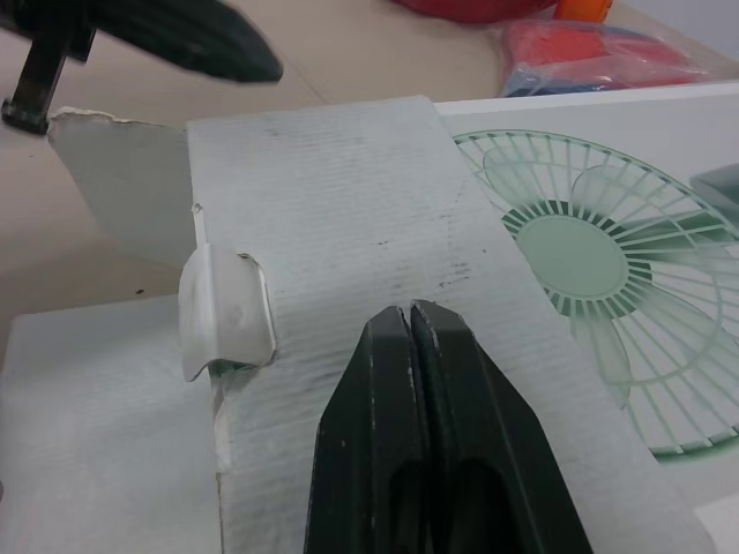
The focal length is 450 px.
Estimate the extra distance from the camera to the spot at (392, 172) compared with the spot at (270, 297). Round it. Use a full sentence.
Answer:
The offset in depth of the spot at (392, 172) relative to the spot at (270, 297) is 3 cm.
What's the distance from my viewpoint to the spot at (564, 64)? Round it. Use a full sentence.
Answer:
From the viewpoint of this photo, the spot at (564, 64) is 32 cm away.
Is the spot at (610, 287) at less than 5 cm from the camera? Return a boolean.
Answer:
false
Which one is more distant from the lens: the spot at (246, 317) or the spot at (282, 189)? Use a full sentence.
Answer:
Of the spot at (246, 317) and the spot at (282, 189), the one with the larger depth is the spot at (282, 189).
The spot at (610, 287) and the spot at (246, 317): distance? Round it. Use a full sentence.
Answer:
The vector from the spot at (610, 287) to the spot at (246, 317) has a length of 9 cm.
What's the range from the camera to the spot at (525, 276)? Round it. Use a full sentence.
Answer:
Relative to the camera, the spot at (525, 276) sits at a depth of 12 cm.
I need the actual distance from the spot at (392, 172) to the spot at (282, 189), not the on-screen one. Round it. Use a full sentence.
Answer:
The distance separating the spot at (392, 172) and the spot at (282, 189) is roughly 3 cm.
